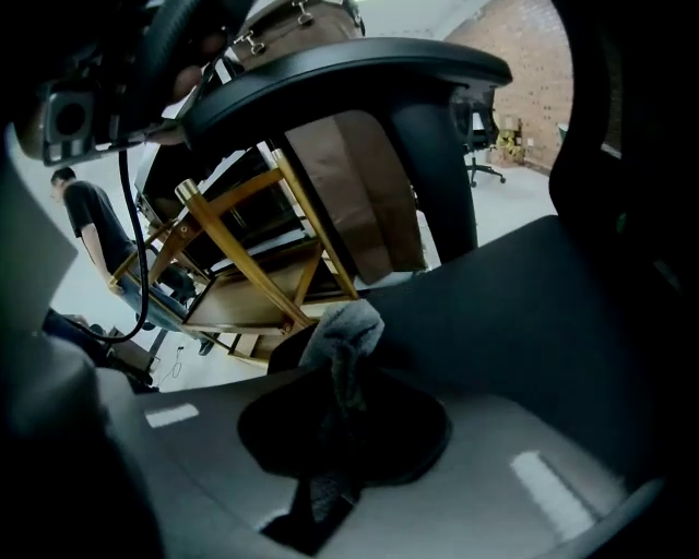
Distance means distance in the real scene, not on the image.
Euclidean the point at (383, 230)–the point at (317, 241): 8.7 in
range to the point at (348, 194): 16.9 in
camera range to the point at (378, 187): 16.3 in
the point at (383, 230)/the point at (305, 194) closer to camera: the point at (305, 194)
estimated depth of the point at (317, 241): 17.4 in
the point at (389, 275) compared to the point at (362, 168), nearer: the point at (362, 168)
